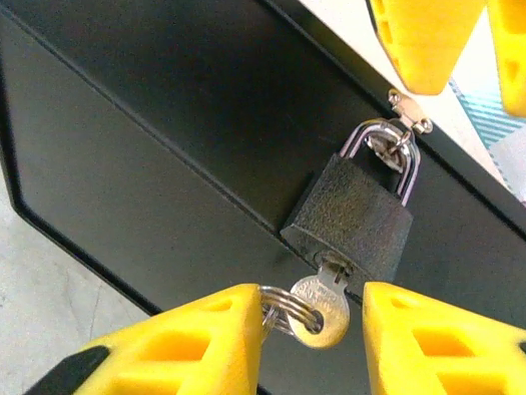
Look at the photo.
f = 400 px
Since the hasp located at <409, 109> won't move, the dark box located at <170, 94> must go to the right in the image to meet it.
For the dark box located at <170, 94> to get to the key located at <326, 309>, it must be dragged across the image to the right.
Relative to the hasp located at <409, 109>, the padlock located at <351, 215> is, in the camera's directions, 1.1 inches to the left, 1.4 inches down and 1.5 inches back.
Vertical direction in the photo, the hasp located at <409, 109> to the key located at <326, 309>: down.
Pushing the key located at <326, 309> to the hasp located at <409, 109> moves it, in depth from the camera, farther
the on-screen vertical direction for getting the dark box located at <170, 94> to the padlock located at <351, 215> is down
